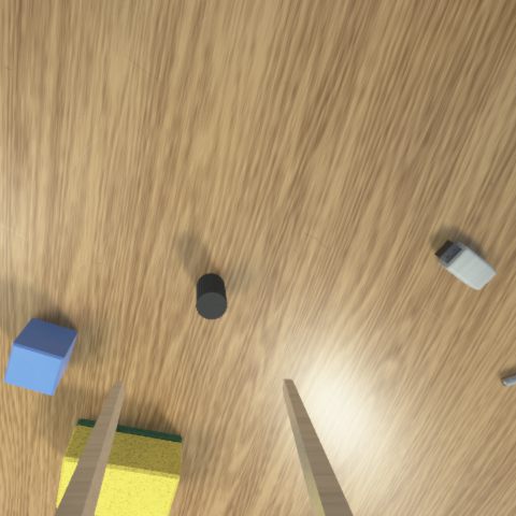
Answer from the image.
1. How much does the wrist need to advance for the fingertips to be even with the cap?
8.7 centimeters more.
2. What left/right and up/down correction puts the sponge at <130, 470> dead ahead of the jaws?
Shift it 5.3 centimeters to the left and 14.1 centimeters down.
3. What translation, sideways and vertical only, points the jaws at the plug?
I'd say 16.8 centimeters to the right and 0.7 centimeters up.
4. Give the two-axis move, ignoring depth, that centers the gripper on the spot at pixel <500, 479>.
Translate 26.1 centimeters to the right and 20.5 centimeters down.
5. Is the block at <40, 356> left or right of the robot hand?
Left, judging by the image.
